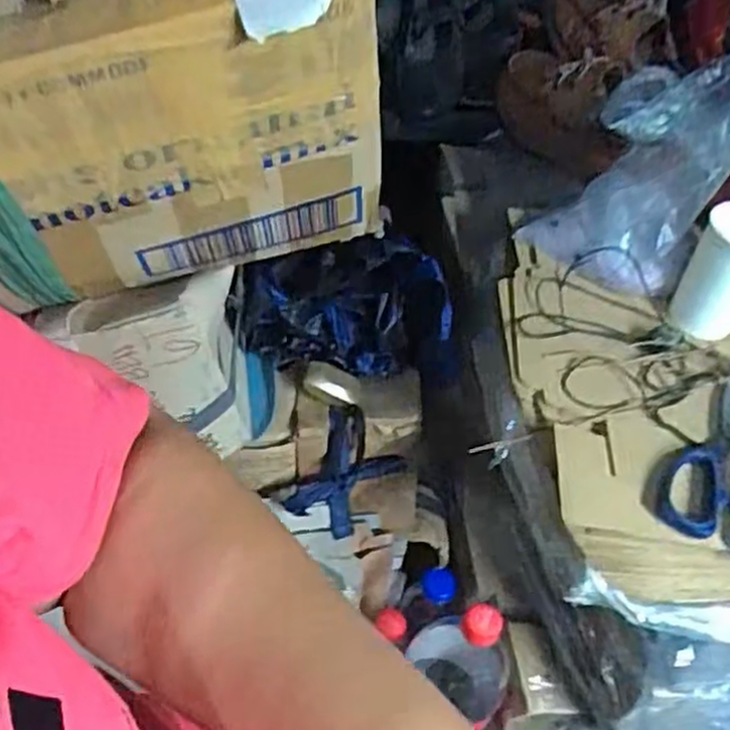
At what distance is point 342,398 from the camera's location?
64.8cm

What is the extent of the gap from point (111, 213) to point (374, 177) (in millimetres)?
176

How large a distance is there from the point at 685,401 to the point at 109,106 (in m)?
0.437

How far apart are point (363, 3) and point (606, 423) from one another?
0.313 meters

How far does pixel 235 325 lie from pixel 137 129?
246 millimetres

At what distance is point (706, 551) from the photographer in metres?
0.485

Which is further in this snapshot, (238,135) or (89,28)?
(238,135)

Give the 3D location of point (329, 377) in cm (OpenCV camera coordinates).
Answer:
(-3.1, 1.2, 64.7)

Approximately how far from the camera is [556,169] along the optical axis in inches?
30.83

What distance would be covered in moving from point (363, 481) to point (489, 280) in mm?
210

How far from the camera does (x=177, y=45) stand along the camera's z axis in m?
0.388

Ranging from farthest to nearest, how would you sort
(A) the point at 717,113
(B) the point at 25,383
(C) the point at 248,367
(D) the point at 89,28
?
(C) the point at 248,367, (A) the point at 717,113, (D) the point at 89,28, (B) the point at 25,383

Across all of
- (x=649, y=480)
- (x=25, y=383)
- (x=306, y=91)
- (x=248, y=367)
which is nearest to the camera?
(x=25, y=383)

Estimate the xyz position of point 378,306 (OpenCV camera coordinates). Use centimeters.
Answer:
(0.9, -4.6, 62.8)

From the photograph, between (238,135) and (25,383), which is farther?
(238,135)

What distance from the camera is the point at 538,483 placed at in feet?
1.727

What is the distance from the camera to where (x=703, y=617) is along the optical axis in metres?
0.486

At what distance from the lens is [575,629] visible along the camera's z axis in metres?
0.671

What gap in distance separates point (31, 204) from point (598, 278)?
434 mm

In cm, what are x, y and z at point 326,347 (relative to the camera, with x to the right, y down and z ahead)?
(-3.5, -1.4, 66.2)

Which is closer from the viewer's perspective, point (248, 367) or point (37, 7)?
point (37, 7)

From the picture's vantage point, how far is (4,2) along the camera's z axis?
0.392 m

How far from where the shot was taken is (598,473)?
0.505 m
